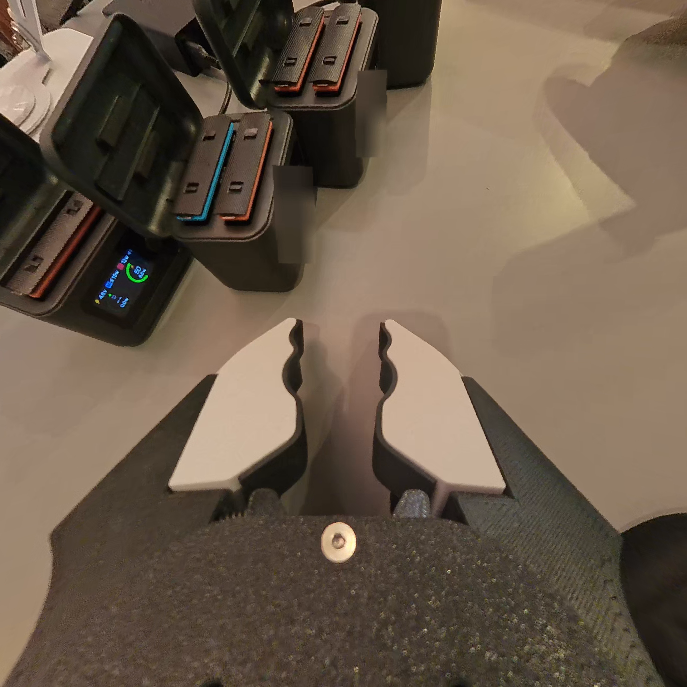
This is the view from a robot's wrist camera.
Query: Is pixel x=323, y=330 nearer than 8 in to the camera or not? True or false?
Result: true
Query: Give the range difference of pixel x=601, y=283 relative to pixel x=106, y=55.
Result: about 1.4 in
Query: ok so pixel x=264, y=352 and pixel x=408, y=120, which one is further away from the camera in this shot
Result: pixel x=408, y=120
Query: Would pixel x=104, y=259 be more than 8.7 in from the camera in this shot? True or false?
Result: false
